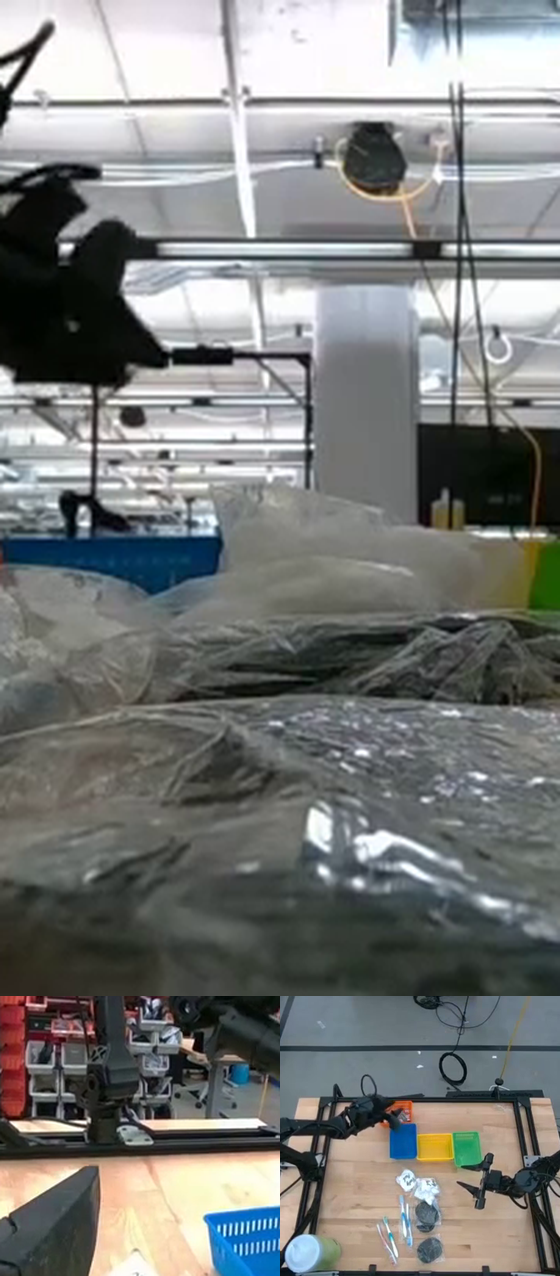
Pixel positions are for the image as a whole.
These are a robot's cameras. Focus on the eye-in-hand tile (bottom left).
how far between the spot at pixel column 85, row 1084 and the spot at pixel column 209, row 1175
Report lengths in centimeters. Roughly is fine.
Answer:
25 centimeters
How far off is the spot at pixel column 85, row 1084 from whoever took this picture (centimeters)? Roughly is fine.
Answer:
66 centimeters
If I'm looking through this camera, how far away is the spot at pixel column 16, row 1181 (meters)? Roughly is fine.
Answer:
0.59 meters
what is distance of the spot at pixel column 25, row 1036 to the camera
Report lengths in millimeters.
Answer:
2401 millimeters
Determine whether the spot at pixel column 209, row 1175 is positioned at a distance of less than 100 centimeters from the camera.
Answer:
Yep
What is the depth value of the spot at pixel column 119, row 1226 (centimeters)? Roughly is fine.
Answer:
50 centimeters
